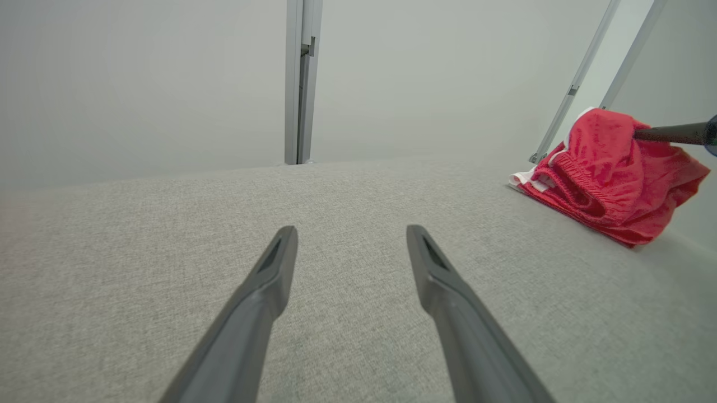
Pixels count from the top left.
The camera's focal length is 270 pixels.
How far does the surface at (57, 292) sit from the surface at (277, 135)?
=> 50.5 cm
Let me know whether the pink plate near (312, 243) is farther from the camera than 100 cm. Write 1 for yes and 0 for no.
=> no pink plate visible
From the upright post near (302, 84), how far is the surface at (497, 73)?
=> 59.1 cm
